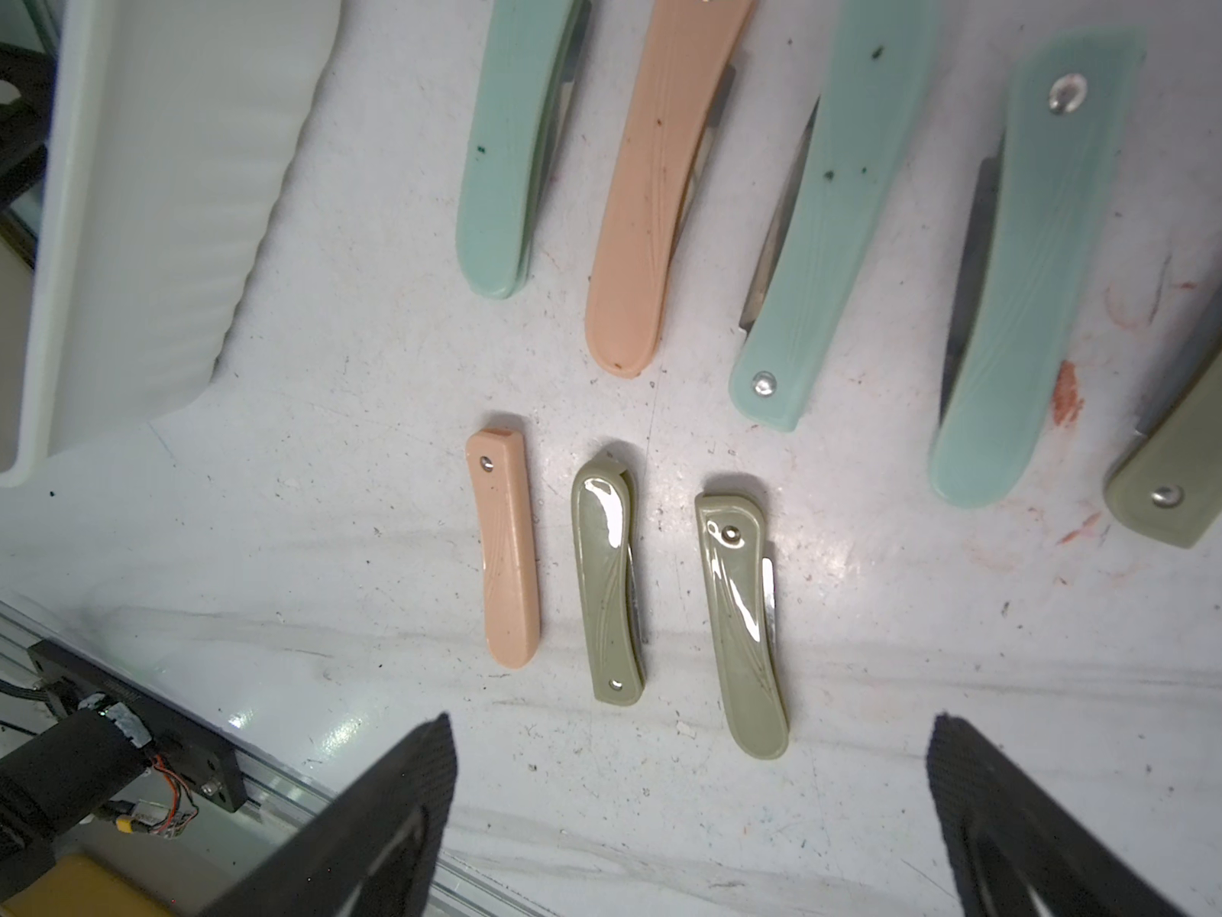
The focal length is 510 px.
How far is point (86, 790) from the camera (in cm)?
34.1
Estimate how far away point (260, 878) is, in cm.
6.1
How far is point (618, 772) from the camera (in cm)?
23.5
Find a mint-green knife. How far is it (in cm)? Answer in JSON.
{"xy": [536, 30], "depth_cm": 12.6}
